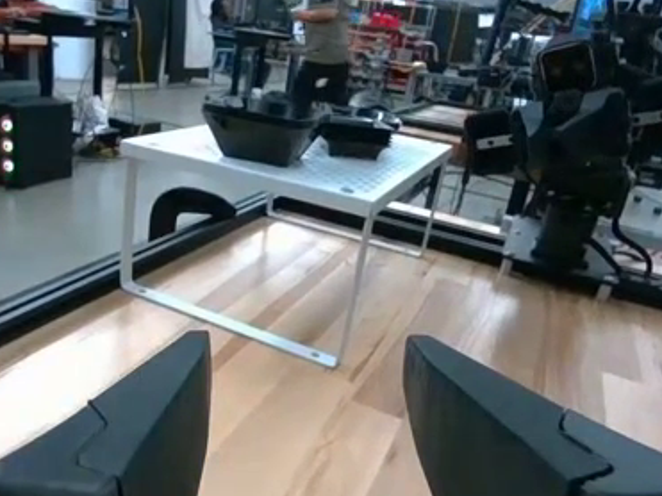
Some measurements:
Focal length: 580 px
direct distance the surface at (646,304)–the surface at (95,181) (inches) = 122.4
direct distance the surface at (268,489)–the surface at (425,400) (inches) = 9.3
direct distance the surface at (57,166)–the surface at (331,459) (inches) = 136.6
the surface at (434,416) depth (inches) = 3.7
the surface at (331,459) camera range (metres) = 0.337
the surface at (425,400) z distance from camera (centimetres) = 9.8
